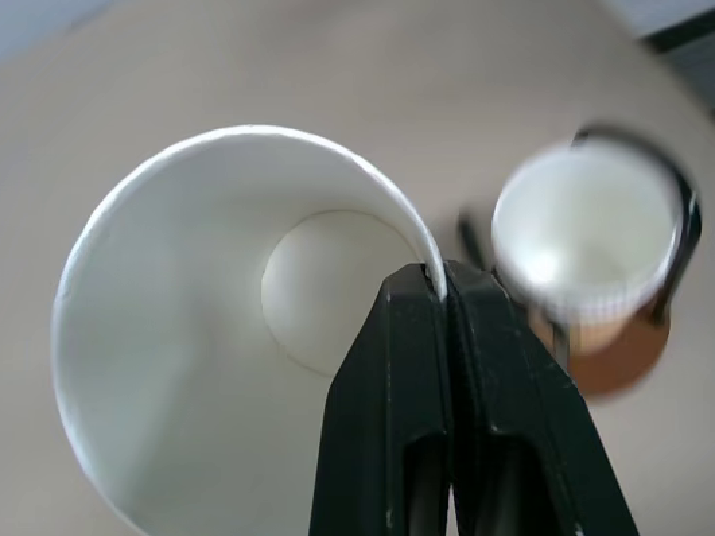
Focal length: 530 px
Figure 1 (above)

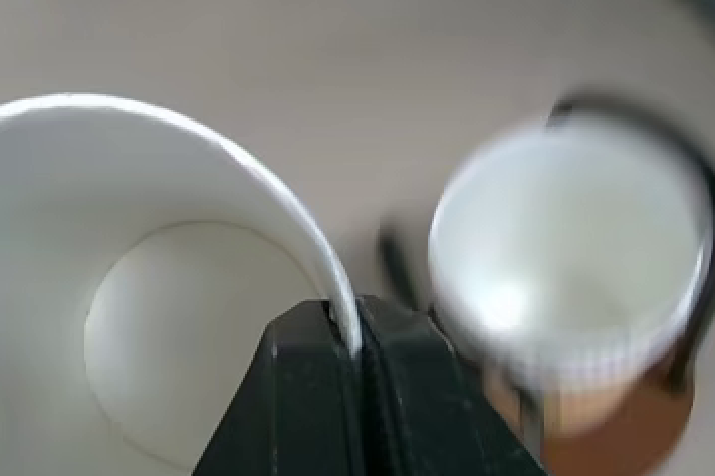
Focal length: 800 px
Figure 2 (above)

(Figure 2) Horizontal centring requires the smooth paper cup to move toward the left.
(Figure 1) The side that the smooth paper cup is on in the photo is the right.
